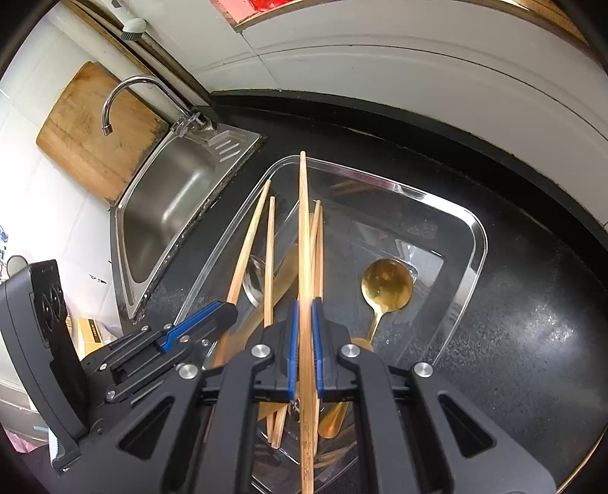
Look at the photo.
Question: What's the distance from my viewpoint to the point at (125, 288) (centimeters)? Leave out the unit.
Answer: 35.6

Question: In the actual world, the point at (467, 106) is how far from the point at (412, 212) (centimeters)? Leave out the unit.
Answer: 10.7

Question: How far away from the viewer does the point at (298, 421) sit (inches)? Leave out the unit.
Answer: 6.6

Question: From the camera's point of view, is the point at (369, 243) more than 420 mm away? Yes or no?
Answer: No.

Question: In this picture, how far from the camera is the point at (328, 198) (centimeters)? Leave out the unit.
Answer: 22.6

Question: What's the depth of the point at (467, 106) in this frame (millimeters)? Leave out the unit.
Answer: 128

